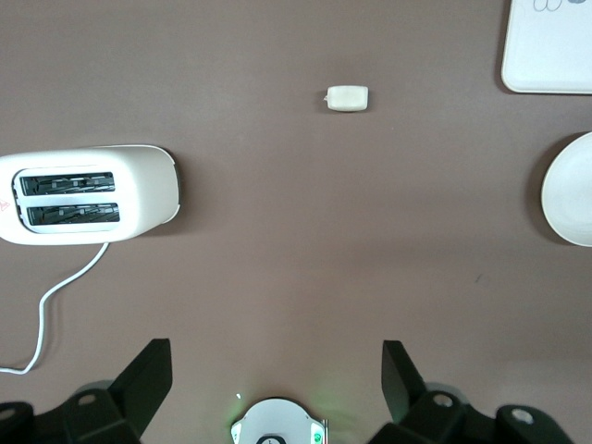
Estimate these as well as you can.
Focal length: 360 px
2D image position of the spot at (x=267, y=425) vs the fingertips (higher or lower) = lower
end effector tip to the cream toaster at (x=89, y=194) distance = 438 millimetres
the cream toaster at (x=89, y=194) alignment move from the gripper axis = 277 millimetres to the left and 76 millimetres up
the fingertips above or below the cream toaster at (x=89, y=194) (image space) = below
